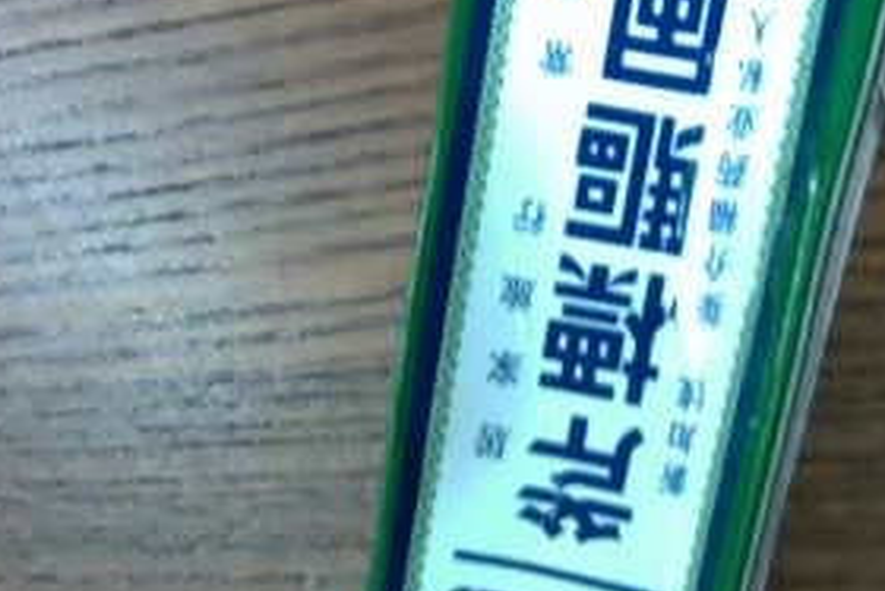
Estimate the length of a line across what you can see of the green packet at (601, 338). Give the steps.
True size: about 3.0 cm
Edge pixels: (413, 294), (810, 387)
Size in the image = sqrt((810 - 413)^2 + (387 - 294)^2) = 408 px
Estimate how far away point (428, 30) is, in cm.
9.9
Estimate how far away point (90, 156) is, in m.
0.11
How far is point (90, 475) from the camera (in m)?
0.11
